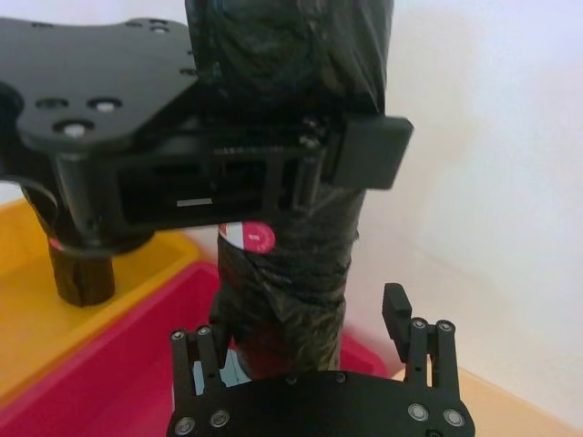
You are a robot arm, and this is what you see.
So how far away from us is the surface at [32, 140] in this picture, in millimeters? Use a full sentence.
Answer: The camera sees the surface at [32, 140] at a depth of 61 millimetres.
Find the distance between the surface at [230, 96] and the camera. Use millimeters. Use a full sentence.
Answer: Along the camera's viewing axis, the surface at [230, 96] is 74 millimetres out.
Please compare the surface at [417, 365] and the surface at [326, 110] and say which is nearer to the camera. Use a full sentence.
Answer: Weighing the surface at [417, 365] against the surface at [326, 110] for camera distance, the nearer is the surface at [326, 110].
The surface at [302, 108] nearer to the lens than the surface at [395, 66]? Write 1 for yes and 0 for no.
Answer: 1
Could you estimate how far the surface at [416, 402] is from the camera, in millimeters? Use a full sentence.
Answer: Relative to the camera, the surface at [416, 402] sits at a depth of 88 millimetres.
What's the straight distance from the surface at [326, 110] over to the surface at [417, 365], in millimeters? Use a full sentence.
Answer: The surface at [417, 365] lies at a distance from the surface at [326, 110] of about 85 millimetres.
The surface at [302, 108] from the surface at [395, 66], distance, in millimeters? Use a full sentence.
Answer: The estimated distance from the surface at [395, 66] to the surface at [302, 108] is 139 millimetres.
